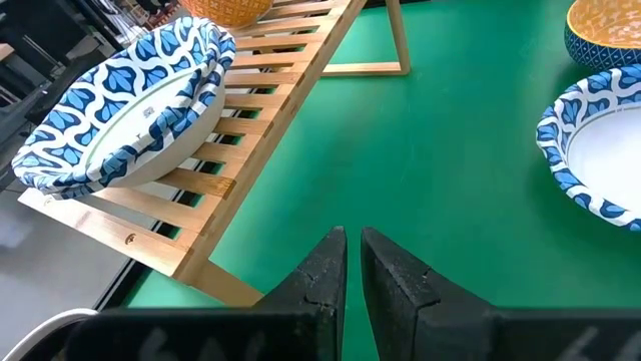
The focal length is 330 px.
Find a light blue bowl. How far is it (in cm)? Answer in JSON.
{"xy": [190, 45], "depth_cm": 28.7}
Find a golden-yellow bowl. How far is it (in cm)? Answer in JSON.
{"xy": [604, 20], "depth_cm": 36.7}
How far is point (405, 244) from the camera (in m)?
0.338
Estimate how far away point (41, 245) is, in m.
2.102
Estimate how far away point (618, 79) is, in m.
0.304
